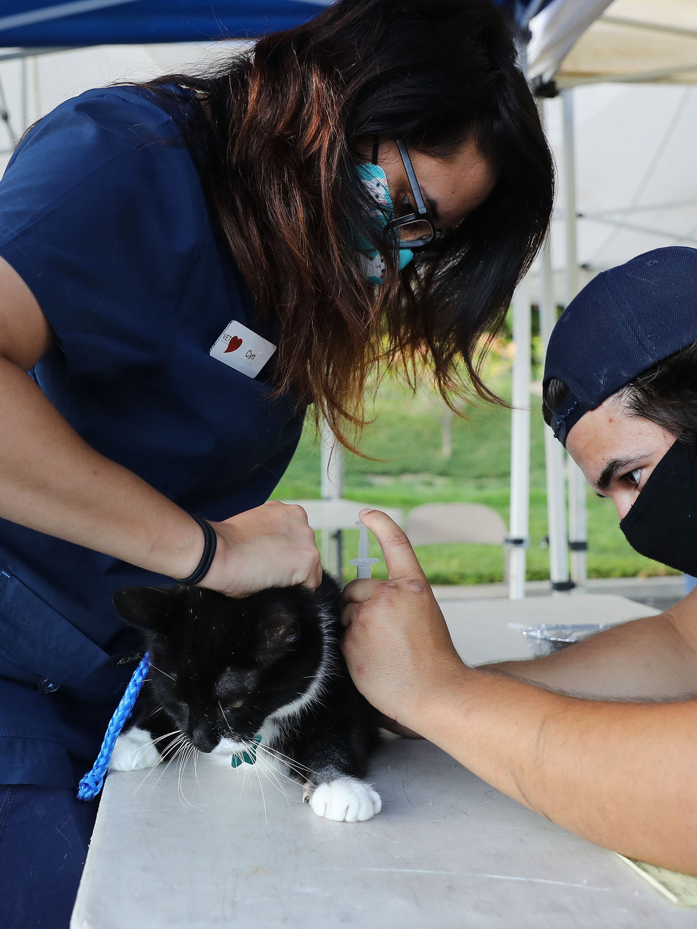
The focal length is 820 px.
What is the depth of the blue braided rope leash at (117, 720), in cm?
115.4
